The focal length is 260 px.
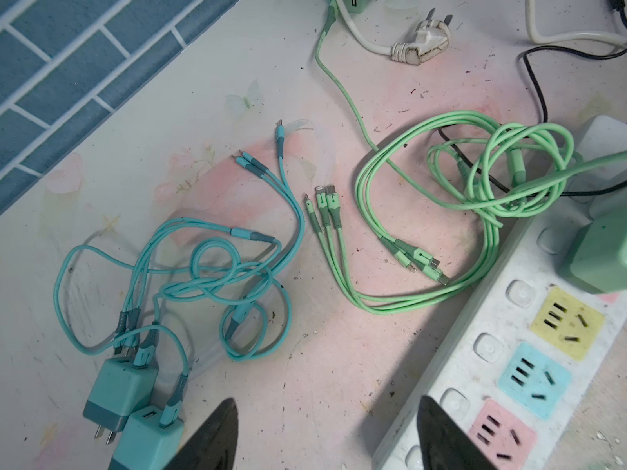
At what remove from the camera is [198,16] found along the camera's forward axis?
0.366 m

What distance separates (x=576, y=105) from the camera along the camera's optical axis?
0.230 m

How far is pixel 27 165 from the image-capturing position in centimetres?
35.8

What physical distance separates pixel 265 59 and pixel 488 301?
31.9cm

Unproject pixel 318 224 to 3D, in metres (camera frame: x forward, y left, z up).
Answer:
(0.249, -0.005, 0.008)

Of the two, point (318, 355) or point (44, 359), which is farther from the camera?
point (44, 359)

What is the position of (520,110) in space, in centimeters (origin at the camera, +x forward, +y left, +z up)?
(23.9, -18.7, 10.4)

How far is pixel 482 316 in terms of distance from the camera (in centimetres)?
17.5

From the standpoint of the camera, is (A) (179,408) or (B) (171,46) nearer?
(A) (179,408)

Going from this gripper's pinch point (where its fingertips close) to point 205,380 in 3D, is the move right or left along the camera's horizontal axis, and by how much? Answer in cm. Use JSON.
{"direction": "left", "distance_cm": 10.1}

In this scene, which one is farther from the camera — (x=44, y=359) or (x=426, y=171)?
(x=44, y=359)

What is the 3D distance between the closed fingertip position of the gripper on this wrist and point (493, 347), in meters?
0.142

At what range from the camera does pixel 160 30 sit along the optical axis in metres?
0.353

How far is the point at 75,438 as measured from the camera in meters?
0.245

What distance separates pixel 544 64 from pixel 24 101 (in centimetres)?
53.4

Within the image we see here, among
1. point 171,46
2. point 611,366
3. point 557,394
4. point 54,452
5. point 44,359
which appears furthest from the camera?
point 171,46

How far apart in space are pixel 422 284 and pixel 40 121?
46.1 cm

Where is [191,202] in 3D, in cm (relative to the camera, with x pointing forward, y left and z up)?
(28.7, 12.8, 3.0)

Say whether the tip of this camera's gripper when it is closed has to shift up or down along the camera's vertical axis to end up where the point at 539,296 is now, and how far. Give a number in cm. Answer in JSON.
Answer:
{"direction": "up", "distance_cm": 1.9}

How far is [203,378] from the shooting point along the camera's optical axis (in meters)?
0.235

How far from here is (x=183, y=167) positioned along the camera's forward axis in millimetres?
301

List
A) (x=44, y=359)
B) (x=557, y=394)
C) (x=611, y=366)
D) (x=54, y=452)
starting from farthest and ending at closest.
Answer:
(x=44, y=359), (x=54, y=452), (x=611, y=366), (x=557, y=394)

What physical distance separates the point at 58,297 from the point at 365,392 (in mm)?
314

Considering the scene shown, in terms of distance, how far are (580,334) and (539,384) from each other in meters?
0.041

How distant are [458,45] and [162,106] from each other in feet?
1.076

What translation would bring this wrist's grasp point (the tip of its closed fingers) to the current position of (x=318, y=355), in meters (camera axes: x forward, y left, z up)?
(0.130, -0.001, -0.039)

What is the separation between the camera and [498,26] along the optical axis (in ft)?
0.873
